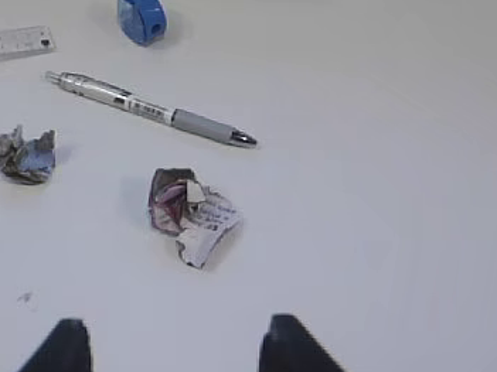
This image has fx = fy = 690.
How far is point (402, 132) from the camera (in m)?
0.445
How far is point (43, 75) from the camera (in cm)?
47.6
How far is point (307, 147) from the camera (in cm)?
43.6
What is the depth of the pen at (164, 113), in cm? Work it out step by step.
Physical size ~ 15.3 cm
Opposite edges: (45, 72), (256, 145)
Apparent size = sqrt((256 - 45)**2 + (145 - 72)**2) = 223 px
Depth = focal length * physical size / apparent size = 690 * 15.3 / 223 = 47.3 cm
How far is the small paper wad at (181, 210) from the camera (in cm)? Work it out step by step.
Physical size ~ 4.8 cm
Opposite edges: (151, 185), (218, 240)
Apparent size = sqrt((218 - 151)**2 + (240 - 185)**2) = 87 px
Depth = focal length * physical size / apparent size = 690 * 4.8 / 87 = 38.1 cm
